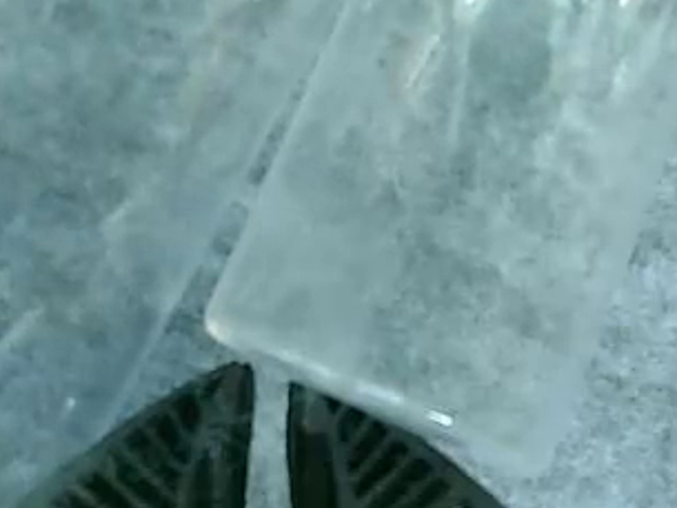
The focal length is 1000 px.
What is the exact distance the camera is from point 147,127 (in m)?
0.129

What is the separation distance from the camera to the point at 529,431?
5.42 inches

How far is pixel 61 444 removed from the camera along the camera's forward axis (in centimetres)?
12.7

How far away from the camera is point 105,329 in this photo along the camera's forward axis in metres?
0.128

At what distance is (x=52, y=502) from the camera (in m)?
0.097

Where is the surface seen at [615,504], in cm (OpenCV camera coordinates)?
(3.8, 3.5, 14.0)

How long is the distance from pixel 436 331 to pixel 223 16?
0.051m

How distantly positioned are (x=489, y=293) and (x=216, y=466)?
0.049m

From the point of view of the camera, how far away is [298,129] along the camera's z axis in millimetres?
132

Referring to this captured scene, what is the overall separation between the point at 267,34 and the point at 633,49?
0.052 metres

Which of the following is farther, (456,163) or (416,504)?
(456,163)

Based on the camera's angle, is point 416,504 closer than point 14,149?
Yes

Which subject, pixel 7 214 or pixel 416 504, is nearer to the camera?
pixel 416 504

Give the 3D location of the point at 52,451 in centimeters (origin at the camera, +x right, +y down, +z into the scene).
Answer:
(-3.6, 2.5, 12.6)

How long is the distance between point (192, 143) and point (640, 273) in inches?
2.56

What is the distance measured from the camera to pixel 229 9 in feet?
0.431

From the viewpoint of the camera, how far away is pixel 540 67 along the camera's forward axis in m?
0.139

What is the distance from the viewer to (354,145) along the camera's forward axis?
0.439 feet

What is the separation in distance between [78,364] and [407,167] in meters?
0.050

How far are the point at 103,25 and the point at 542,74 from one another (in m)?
0.060

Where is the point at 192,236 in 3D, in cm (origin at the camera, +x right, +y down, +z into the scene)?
(-1.9, -0.2, 13.0)
